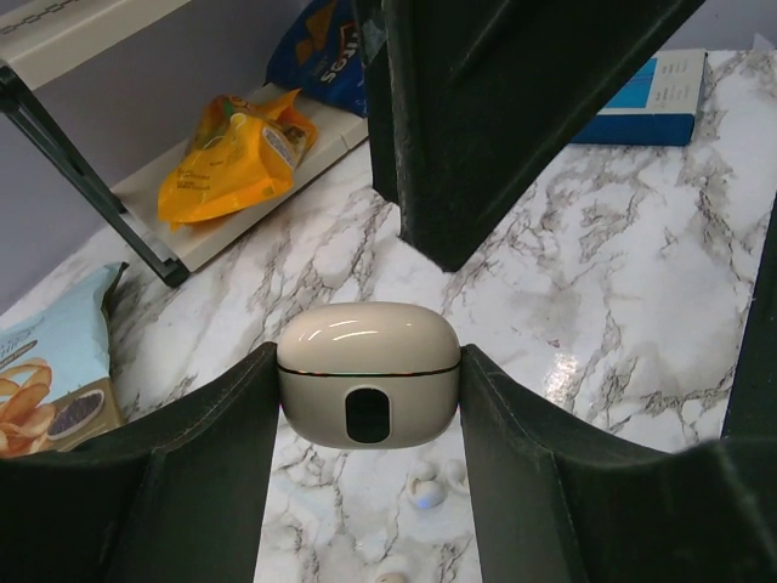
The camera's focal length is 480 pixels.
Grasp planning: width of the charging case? 50mm.
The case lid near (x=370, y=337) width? 20mm.
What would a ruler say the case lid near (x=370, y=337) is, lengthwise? 49mm.
